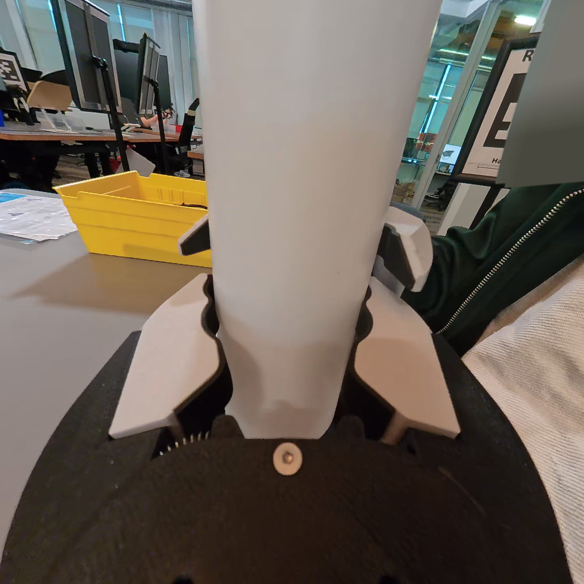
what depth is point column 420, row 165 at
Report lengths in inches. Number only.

173.3

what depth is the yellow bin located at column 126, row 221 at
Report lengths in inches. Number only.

14.5

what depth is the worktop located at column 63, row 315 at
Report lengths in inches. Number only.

11.1

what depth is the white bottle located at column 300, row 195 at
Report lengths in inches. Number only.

2.9

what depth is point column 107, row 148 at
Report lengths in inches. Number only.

90.2

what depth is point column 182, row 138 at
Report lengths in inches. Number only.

130.3

